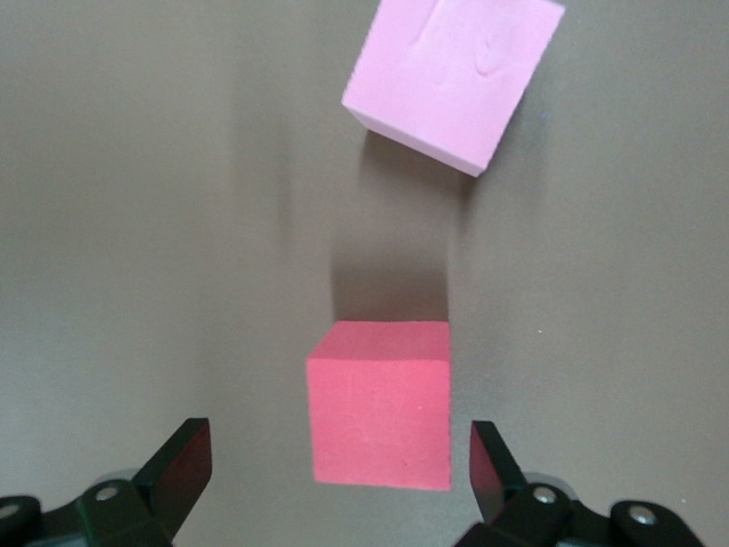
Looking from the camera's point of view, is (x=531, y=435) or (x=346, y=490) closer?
(x=531, y=435)

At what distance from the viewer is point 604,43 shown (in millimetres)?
204

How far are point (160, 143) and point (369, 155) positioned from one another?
0.12m

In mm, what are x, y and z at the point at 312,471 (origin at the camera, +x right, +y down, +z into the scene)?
(-34, 117, 267)

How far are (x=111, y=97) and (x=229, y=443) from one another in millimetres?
215

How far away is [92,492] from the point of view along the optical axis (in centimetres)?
10.4

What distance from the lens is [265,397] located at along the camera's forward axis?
0.26m

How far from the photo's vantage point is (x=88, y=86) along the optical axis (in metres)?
0.25

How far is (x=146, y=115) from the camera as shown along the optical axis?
9.66 inches

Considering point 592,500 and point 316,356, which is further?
point 592,500

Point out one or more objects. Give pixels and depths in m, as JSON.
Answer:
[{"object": "pink block", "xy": [456, 74], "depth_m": 0.162}]

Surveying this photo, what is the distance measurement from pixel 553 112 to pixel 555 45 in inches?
1.21

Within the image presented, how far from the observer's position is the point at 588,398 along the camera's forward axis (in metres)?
0.23

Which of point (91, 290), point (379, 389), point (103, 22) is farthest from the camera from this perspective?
point (91, 290)

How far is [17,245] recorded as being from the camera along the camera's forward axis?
0.27 meters

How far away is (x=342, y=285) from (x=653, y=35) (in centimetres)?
19.0

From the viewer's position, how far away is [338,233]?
239 millimetres

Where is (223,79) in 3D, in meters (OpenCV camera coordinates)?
(-0.077, -0.107, 0.235)
